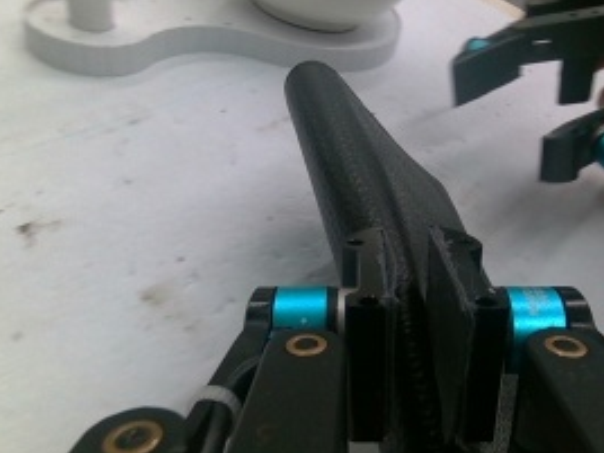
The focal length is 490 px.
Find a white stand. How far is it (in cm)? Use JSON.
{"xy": [98, 34], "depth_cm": 23.7}
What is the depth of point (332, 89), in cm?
16.4
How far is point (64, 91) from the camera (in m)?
0.22
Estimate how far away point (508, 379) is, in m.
0.08
